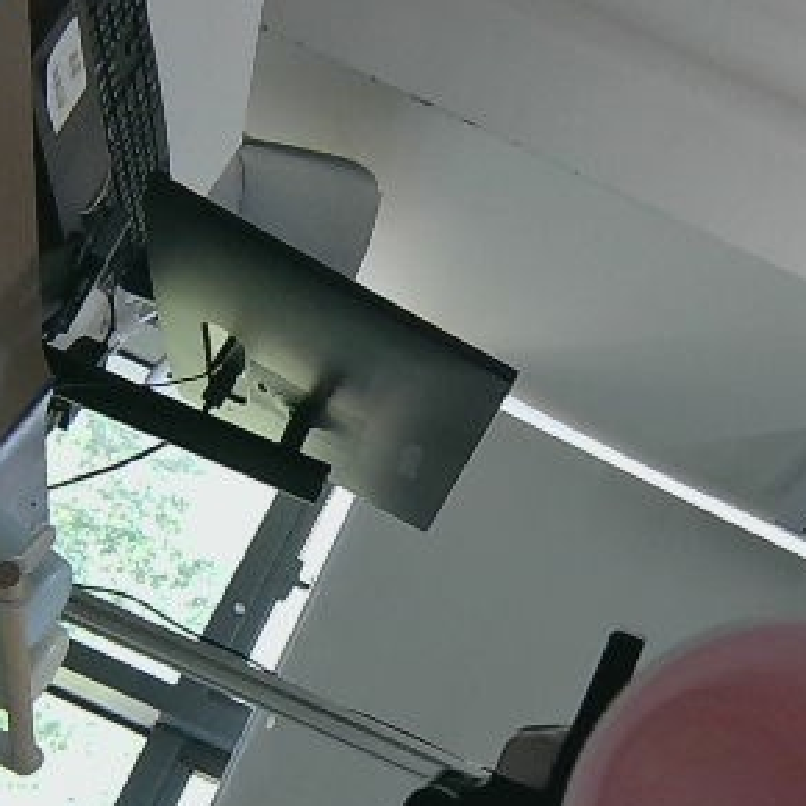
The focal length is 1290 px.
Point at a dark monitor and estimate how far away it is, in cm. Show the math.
Location: (368, 390)
Endpoints: (150, 275), (472, 452)
Apparent size = sqrt((472 - 150)^2 + (452 - 275)^2) = 367 px
Physical size: about 31.5 cm
Depth = focal length * physical size / apparent size = 1290 * 31.5 / 367 = 110.7 cm
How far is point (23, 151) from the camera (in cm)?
81.3
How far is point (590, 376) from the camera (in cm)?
275.9
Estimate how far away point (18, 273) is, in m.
0.891
